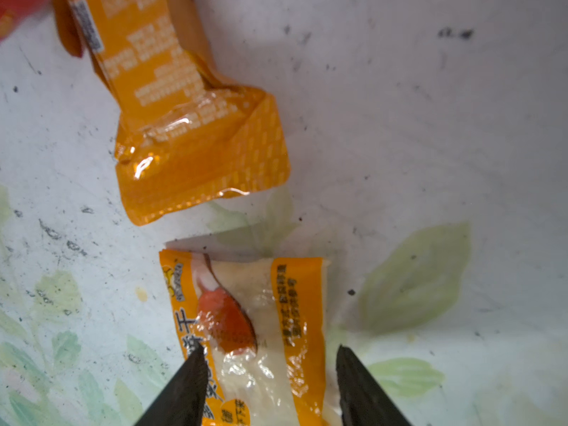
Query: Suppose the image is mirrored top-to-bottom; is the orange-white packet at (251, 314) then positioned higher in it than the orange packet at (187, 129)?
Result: yes
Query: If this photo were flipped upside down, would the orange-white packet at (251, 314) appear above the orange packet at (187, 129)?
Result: yes
